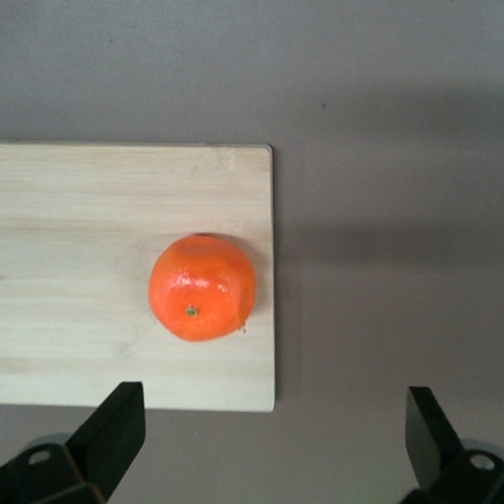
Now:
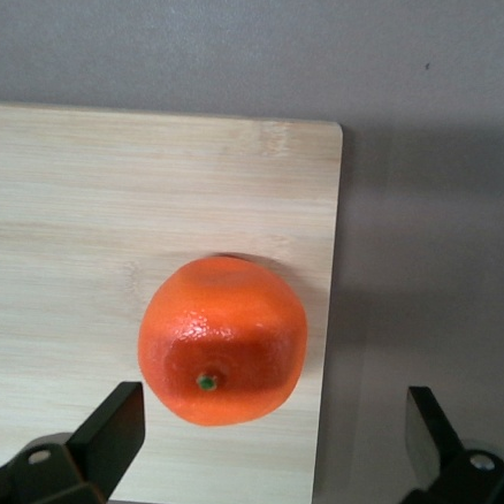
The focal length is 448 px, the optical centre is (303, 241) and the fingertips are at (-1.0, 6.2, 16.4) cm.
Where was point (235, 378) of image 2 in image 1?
[209, 308]
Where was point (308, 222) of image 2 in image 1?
[253, 210]
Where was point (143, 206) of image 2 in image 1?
[144, 205]
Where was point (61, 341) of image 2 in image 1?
[96, 297]
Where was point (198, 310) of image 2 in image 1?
[183, 269]
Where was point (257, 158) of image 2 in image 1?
[216, 171]
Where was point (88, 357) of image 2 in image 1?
[114, 307]
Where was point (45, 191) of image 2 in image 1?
[80, 198]
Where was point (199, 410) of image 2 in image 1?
[188, 329]
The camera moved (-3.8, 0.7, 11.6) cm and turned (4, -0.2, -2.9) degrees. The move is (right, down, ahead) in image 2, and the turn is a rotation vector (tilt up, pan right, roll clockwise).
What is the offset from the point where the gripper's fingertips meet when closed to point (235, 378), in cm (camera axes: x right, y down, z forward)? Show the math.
Same point in image 1: (209, 308)
Lens distortion: small
Corrected for the turn = (209, 308) rotated by (-4, 0.2, 2.9) degrees = (205, 335)
Parallax in y = 335 − 378 = -43 px
Pixels from centre = 335 − 241 = 94 px
Depth = (focal length × move down − pixels from centre × move ahead) ÷ parallax = (448 × 0.7 − 94 × 11.6) ÷ (-43) = (313.6 − 1090.4) ÷ (-43) = -776.8 ÷ (-43) = 18.1 cm
Right of the camera = (x − centre x) × depth ÷ focal length = (235 − 303) × 18.1 ÷ 448 = -2.7 cm
Down from the camera = (y − centre y) × depth ÷ focal length = (378 − 241) × 18.1 ÷ 448 = 5.5 cm
From the fingertips = (right, down, depth) − fingertips = (-2.7, 5.5, 18.1) − (-1.0, 6.2, 16.4) = (-1.7, -0.7, 1.7) cm
Would the fingertips close on that exact spot? no
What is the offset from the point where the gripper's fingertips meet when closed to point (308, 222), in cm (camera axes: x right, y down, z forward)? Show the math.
Same point in image 1: (253, 210)
Lens distortion: small
Corrected for the turn = (253, 210) rotated by (-4, 0.2, 2.9) degrees = (256, 239)
Parallax in x = 256 − 308 = -52 px
Pixels from centre = 256 − 303 = -47 px
Depth = (focal length × move right − pixels from centre × move ahead) ÷ parallax = (448 × (-3.8) − (-47) × 11.6) ÷ (-52) = (-1702.4 − (-545.2)) ÷ (-52) = -1157.2 ÷ (-52) = 22.3 cm
Right of the camera = (x − centre x) × depth ÷ focal length = (308 − 303) × 22.3 ÷ 448 = 0.2 cm
Down from the camera = (y − centre y) × depth ÷ focal length = (222 − 241) × 22.3 ÷ 448 = -0.9 cm
From the fingertips = (right, down, depth) − fingertips = (0.2, -0.9, 22.3) − (-1.0, 6.2, 16.4) = (1.2, -7.1, 5.9) cm
Would the fingertips close on that exact spot? no
